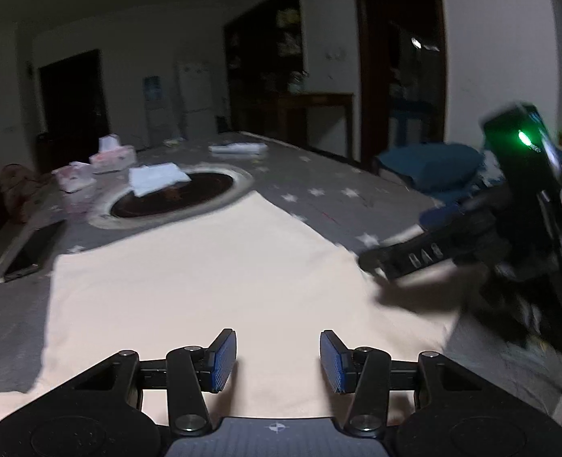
**What distance is the point at (126, 141) from the camera at?
1: 4.25 m
2: 2.61 m**
1

**Is the point at (398, 60) more remote from the camera than the point at (208, 131)?
1: No
2: Yes**
1

**Check whether the point at (278, 313) lies at a greater depth than the point at (301, 32).
1: Yes
2: No**
2

**Let me know the depth of the point at (102, 374).
1: 0.07 m
2: 0.05 m**
1

